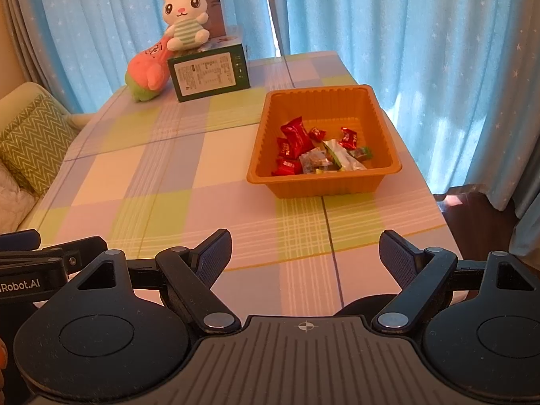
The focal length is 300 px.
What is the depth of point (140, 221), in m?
0.445
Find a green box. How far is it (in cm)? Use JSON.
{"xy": [214, 68], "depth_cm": 72.4}
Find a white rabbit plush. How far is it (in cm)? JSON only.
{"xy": [186, 16], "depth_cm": 65.8}
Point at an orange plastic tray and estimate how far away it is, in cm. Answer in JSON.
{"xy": [331, 107], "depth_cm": 61.3}
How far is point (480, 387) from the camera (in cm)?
3.3
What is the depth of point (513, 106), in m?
1.024
